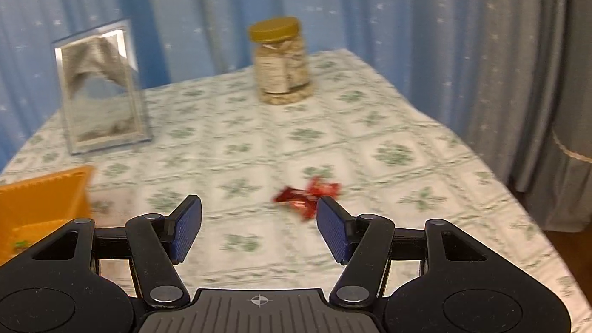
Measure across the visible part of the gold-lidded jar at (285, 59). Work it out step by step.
Real span ≈ 9.2 cm
Edge pixels: (253, 65), (305, 56)
Span in the image = √((305 − 253)² + (65 − 56)²) = 53 px
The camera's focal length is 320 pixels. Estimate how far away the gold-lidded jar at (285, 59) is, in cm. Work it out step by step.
Depth = focal length × real span / span in the image = 320 × 9.2 / 53 = 55.5 cm
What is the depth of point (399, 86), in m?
0.934
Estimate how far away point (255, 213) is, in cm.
35.1
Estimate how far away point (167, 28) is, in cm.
72.5
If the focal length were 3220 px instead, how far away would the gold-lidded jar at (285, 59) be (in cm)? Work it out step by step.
Depth = focal length × real span / span in the image = 3220 × 9.2 / 53 = 558.9 cm
